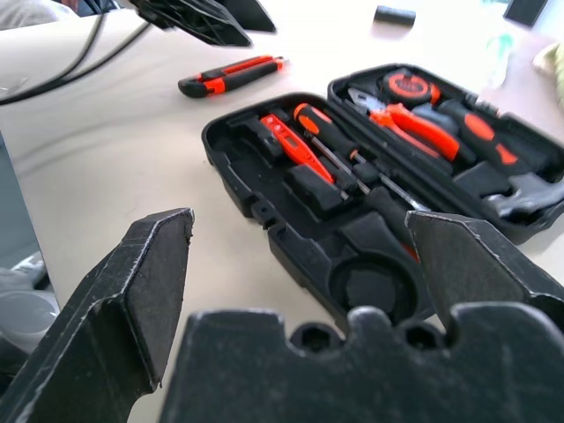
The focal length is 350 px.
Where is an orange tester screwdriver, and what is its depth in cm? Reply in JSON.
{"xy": [294, 148], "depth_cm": 31.5}
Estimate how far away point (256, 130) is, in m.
0.326
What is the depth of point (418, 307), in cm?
21.5
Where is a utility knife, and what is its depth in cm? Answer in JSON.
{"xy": [233, 75], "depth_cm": 40.2}
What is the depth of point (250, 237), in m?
0.266
